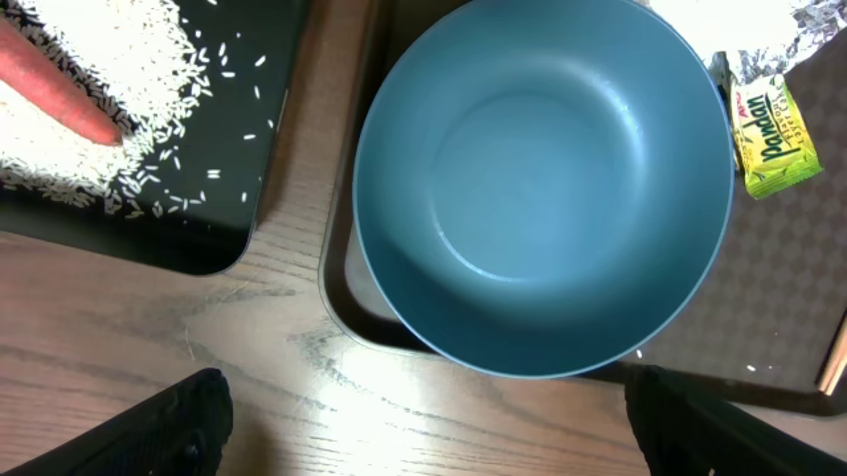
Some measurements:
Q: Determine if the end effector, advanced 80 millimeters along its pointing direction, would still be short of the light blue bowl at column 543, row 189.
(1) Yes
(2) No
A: (1)
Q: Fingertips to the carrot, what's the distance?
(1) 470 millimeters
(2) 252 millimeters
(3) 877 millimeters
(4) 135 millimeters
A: (2)
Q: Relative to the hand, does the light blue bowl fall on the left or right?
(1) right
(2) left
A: (1)
